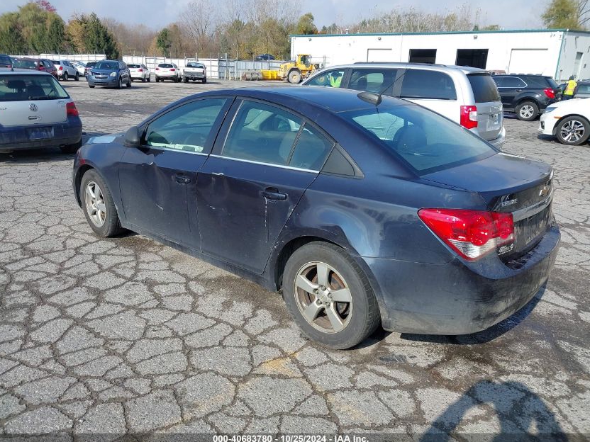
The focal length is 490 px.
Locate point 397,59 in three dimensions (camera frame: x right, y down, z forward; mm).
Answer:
(8711, -13780, 41404)

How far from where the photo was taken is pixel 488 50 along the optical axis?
1456 inches

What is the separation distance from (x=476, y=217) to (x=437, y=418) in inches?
43.3

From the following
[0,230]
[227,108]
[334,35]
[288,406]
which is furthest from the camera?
[334,35]

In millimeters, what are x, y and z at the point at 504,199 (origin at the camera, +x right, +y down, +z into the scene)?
(1188, -123, 2763)

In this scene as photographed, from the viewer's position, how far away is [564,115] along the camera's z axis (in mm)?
11970

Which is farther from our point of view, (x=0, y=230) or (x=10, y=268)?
(x=0, y=230)

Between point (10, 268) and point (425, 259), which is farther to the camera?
point (10, 268)

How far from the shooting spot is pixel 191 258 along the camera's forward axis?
15.3 ft

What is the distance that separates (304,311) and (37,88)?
23.8 feet

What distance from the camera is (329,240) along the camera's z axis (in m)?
2.98

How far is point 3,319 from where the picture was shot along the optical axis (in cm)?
349

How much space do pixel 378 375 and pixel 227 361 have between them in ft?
3.08

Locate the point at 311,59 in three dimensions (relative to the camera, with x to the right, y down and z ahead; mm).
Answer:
(1553, -15123, 45420)

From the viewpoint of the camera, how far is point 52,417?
2.54 meters

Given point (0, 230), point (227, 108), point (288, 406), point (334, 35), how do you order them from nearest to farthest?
point (288, 406), point (227, 108), point (0, 230), point (334, 35)

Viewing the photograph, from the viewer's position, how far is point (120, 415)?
8.44 feet

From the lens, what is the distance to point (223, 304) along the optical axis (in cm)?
379

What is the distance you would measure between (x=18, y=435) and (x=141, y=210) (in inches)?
90.0

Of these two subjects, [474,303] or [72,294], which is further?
[72,294]

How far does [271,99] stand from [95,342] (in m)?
2.08

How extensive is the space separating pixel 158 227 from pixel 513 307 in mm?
2867

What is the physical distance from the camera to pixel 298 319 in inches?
131
